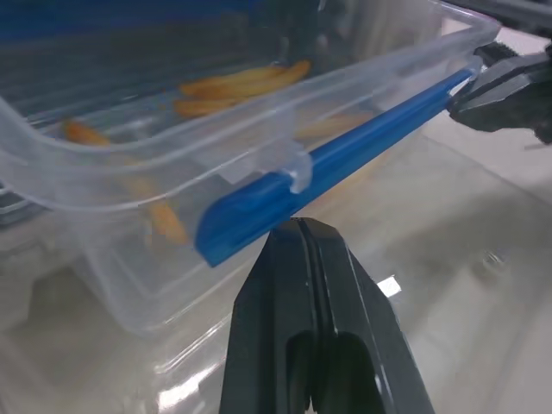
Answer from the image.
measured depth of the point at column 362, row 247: 20 cm
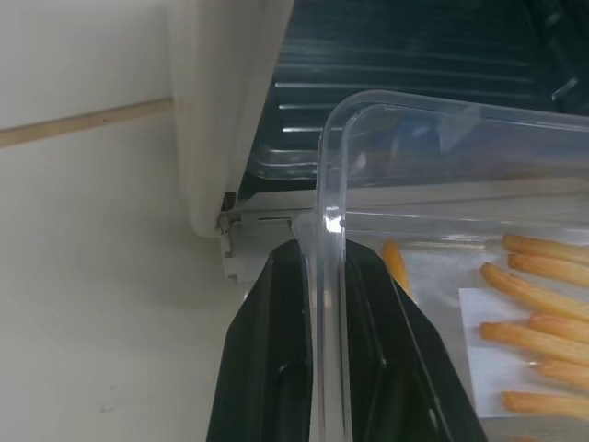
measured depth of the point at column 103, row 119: 20 cm
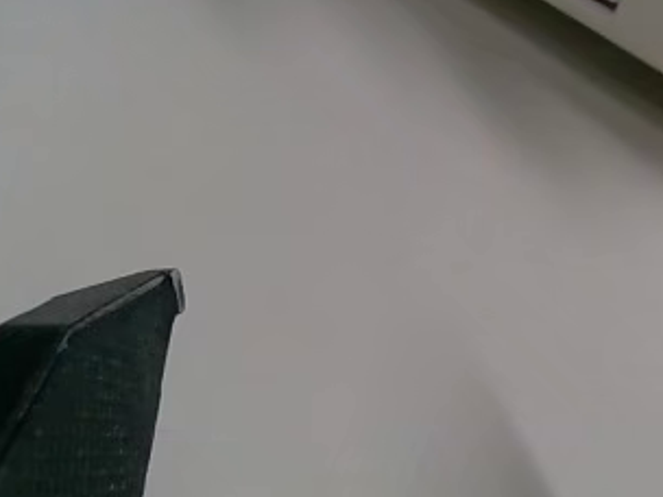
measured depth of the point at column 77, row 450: 8 cm
